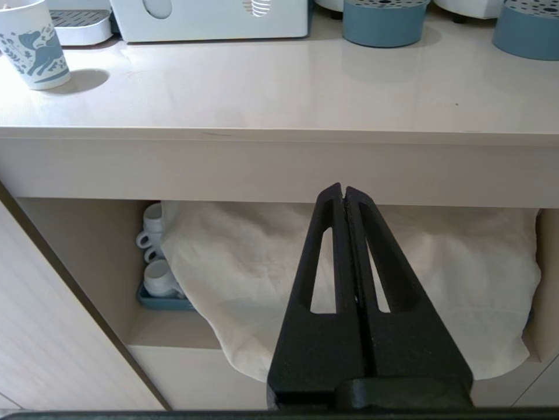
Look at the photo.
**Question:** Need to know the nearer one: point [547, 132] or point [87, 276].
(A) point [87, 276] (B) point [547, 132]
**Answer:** (B)

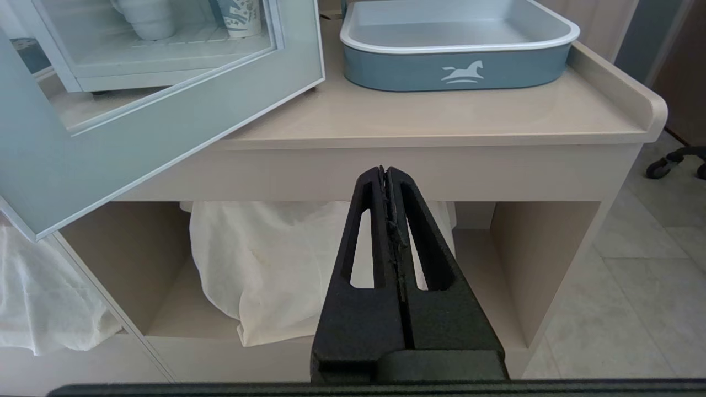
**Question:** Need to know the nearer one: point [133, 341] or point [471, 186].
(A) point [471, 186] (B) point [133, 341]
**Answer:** (A)

